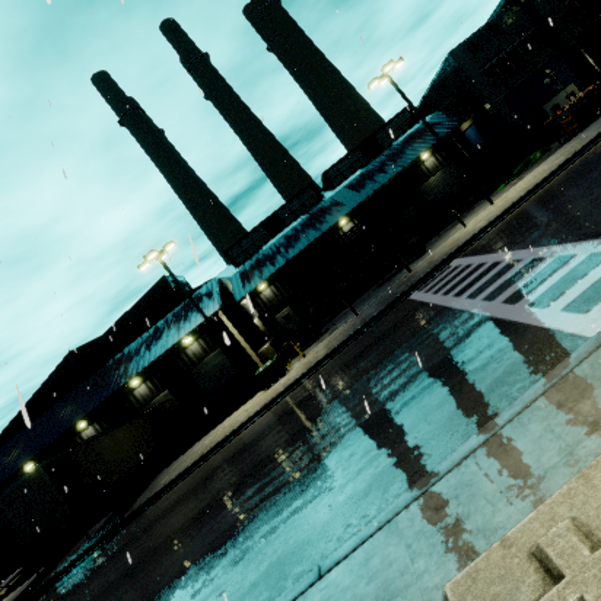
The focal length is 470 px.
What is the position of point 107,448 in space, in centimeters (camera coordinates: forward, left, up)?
(2585, 1010, -763)

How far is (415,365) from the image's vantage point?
12060 mm

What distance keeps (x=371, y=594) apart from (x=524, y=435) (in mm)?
2505

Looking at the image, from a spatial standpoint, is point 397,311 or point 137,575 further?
point 397,311

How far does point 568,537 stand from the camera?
1548mm

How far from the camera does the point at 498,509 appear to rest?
4986mm

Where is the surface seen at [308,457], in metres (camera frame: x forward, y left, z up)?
(11.95, -0.23, -3.81)

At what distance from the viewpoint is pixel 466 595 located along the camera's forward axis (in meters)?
1.74

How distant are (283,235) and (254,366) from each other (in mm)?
12039

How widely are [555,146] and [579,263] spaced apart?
2542 centimetres

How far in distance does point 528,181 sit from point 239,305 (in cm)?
2156

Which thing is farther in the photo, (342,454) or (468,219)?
(468,219)

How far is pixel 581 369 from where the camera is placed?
5.97 meters

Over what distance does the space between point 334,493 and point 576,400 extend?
4956 mm

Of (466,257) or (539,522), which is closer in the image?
(539,522)

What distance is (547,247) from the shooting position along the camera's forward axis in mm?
12481

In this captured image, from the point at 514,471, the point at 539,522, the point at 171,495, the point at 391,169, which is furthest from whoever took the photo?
the point at 391,169

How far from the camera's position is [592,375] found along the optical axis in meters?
5.68

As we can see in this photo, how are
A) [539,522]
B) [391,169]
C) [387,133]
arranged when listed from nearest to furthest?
[539,522], [391,169], [387,133]

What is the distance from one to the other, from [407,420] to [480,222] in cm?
1700

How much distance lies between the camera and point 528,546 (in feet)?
5.62

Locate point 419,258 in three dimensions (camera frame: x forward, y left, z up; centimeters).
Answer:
(2993, -778, 280)

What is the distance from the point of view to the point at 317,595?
6113 mm
